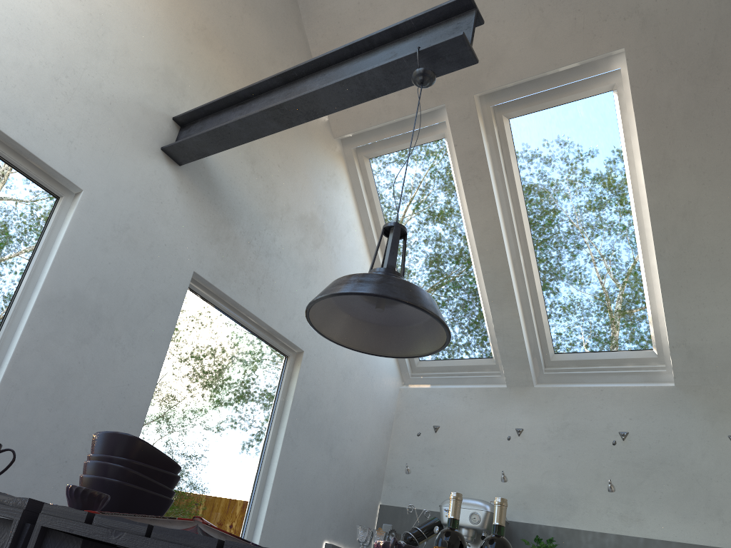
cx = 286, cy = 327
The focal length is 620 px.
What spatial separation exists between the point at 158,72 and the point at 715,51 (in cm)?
268

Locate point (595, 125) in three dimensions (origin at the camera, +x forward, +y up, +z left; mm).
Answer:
(3518, 1139, -1740)

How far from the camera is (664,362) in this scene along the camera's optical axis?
3.73m

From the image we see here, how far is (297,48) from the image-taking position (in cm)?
404

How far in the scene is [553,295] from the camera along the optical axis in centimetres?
399

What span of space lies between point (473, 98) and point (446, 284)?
1.27 m

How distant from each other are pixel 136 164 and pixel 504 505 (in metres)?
2.19

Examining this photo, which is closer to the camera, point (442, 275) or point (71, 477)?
point (71, 477)

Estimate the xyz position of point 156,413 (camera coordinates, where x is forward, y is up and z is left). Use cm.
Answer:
(303, -42, 64)

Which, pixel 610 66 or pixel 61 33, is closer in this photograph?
pixel 61 33

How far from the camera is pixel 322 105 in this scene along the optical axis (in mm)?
2549

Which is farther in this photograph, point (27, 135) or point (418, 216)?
point (418, 216)

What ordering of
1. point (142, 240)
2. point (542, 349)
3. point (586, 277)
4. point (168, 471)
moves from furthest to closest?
point (542, 349), point (586, 277), point (142, 240), point (168, 471)

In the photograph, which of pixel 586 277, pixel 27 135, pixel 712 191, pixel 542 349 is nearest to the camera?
pixel 27 135

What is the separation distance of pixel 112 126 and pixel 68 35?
0.41 metres

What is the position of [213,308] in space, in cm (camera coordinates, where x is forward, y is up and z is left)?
(338, 10, 41)

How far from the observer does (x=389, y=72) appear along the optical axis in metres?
2.31

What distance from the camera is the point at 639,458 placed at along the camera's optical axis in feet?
11.6

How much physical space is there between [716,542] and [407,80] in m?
2.77

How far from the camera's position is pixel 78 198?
271 cm

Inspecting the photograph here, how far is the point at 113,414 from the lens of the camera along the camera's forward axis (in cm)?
275

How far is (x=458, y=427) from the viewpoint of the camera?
4300mm

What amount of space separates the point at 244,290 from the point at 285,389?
2.25 ft
